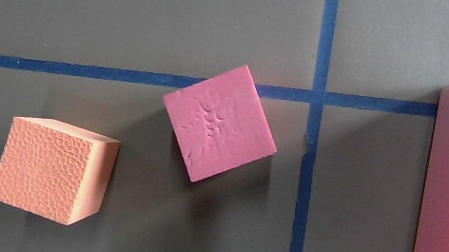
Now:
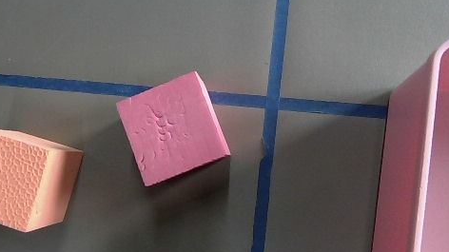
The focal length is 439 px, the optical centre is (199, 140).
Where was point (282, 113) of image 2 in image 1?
[327, 108]
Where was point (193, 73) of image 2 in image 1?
[244, 68]
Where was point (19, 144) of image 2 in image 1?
[62, 135]
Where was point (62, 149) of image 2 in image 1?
[102, 140]
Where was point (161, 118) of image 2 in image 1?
[209, 113]
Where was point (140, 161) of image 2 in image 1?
[186, 156]
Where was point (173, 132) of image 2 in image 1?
[222, 128]
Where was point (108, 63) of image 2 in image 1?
[148, 51]
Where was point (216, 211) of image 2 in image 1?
[256, 206]
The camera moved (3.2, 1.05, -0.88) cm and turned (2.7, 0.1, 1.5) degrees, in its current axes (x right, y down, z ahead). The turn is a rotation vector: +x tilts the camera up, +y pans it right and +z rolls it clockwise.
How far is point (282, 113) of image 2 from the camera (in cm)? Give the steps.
In image 1: (327, 108)
Lens distortion: small
With the camera's turn undone = (327, 108) rotated by (-2.7, -0.1, -1.5) degrees = (325, 125)
Shift in x = 325 − 282 = 43 px
Pixels from centre = 325 − 199 = 126 px
Depth = (focal length × move right − pixels from centre × move ahead) ÷ shift = (439 × 3.2 − 126 × (-0.88)) ÷ 43 = (1404.8 − (-110.88)) ÷ 43 = 1515.68 ÷ 43 = 35.2 cm
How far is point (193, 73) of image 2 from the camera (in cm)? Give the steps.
In image 1: (244, 68)
Lens distortion: small
With the camera's turn undone = (244, 68) rotated by (-2.7, -0.1, -1.5) degrees = (241, 88)
Shift in x = 241 − 193 = 48 px
Pixels from centre = 241 − 199 = 42 px
Depth = (focal length × move right − pixels from centre × move ahead) ÷ shift = (439 × 3.2 − 42 × (-0.88)) ÷ 48 = (1404.8 − (-36.96)) ÷ 48 = 1441.76 ÷ 48 = 30.0 cm
